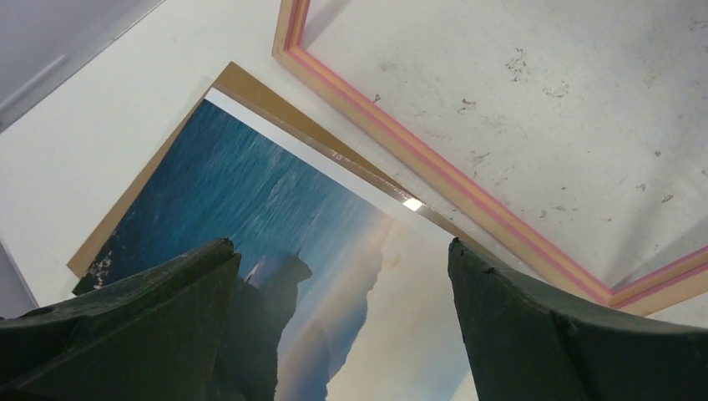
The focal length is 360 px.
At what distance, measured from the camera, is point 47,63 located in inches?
18.21

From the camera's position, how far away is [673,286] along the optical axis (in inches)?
12.97

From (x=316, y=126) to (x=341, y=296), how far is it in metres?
0.183

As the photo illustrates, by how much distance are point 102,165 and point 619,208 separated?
0.566m

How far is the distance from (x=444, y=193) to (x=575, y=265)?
141 mm

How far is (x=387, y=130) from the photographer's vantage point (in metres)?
0.389

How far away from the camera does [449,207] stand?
368 mm

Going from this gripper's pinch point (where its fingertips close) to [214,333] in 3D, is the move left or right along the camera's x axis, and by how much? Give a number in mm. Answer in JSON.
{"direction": "left", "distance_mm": 44}

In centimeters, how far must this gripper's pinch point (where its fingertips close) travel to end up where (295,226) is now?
24.1

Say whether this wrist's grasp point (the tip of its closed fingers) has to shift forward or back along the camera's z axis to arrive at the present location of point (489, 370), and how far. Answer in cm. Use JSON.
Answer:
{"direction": "back", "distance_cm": 4.6}

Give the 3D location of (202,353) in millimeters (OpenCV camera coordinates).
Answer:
(-49, 48, 117)

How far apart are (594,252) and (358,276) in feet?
0.749

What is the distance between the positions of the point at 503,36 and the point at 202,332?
40.9cm

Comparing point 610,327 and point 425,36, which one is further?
point 425,36

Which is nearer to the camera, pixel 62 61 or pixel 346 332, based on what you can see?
pixel 346 332

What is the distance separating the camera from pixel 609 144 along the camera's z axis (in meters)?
0.356

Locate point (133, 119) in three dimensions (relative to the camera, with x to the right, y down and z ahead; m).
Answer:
(-0.264, -0.104, 0.433)

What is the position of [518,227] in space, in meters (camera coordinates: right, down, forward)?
(0.165, 0.022, 0.356)

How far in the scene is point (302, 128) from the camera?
15.72 inches

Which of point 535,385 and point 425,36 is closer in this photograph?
point 535,385

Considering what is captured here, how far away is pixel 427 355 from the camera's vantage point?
348 millimetres

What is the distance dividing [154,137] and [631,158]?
516mm

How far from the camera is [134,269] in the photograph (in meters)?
0.401

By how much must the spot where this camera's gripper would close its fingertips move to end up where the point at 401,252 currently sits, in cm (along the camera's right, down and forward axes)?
(5.5, 3.1, 21.6)

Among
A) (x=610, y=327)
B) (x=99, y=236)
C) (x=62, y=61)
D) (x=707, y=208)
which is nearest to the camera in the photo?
(x=610, y=327)

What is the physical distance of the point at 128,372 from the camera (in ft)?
0.262

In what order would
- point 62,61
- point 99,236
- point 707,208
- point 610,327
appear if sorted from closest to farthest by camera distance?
point 610,327 < point 707,208 < point 99,236 < point 62,61
